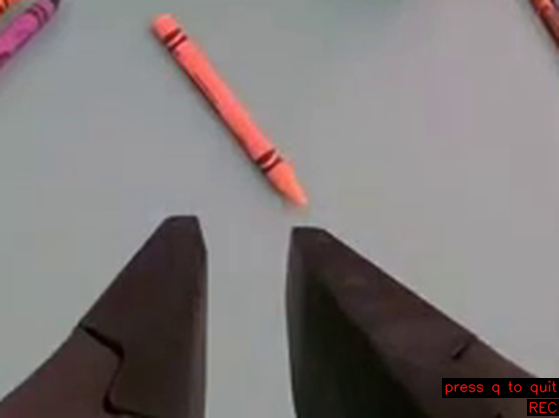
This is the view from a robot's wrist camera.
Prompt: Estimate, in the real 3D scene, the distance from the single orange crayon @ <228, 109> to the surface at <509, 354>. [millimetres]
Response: 142

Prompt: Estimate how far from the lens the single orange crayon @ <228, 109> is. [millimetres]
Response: 329

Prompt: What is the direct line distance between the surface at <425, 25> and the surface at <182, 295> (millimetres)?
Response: 393

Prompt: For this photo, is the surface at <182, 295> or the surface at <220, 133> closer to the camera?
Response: surface at <182, 295>

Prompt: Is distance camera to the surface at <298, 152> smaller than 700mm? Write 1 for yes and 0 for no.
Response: 1

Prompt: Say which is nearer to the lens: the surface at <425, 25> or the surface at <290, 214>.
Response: surface at <290, 214>

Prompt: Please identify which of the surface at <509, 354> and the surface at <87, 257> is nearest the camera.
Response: surface at <87, 257>

